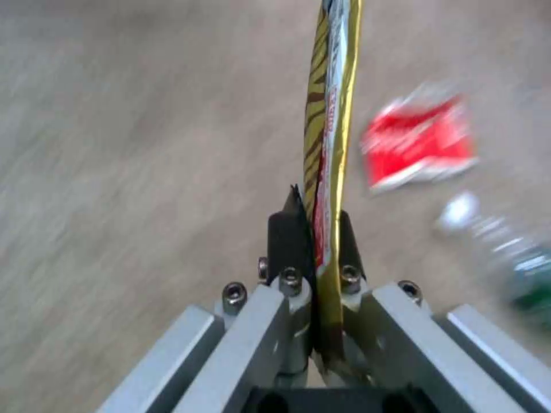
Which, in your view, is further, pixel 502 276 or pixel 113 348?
pixel 502 276

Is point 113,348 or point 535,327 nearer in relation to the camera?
point 113,348

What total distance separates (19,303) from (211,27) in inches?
13.86

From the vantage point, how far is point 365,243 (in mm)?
326

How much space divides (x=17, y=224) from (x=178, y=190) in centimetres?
14.4

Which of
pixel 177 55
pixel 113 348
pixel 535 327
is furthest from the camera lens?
pixel 177 55

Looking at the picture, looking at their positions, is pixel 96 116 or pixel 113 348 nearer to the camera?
pixel 113 348

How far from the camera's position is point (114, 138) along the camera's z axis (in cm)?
31.8

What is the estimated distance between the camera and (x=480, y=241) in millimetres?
360

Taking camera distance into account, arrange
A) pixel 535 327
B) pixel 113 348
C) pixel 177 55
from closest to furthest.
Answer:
pixel 113 348
pixel 535 327
pixel 177 55

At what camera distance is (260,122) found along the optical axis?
37.0 cm

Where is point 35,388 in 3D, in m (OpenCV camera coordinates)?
(-0.186, 0.104, 0.215)

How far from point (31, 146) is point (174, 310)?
208 millimetres

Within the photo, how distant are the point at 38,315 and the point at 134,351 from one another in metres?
0.08

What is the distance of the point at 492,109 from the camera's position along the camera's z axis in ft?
1.59

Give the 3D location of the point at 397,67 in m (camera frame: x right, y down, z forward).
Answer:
(0.210, -0.182, 0.481)

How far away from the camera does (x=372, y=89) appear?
1.458ft

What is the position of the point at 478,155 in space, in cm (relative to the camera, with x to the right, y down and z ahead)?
(31.3, -6.1, 43.0)

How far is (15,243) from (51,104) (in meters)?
0.13

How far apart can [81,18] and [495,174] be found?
620 millimetres

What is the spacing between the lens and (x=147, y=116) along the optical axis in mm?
339

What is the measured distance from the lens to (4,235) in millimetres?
253

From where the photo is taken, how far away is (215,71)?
392mm
